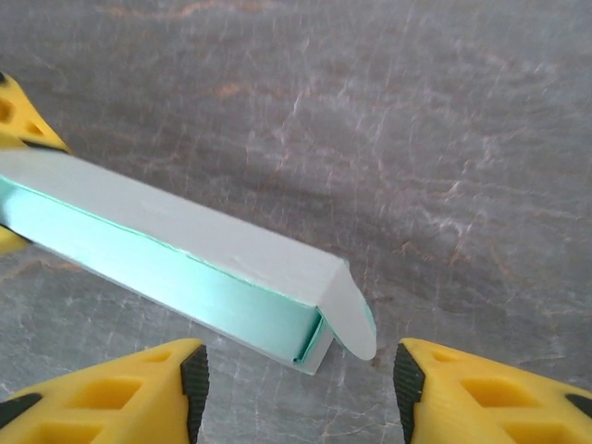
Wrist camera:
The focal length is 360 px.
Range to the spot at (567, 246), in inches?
Roughly 9.0 in

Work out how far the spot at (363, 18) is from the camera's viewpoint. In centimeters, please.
Roughly 32.0 cm

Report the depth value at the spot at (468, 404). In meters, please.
Roughly 0.060 m

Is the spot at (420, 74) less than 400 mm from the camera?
Yes

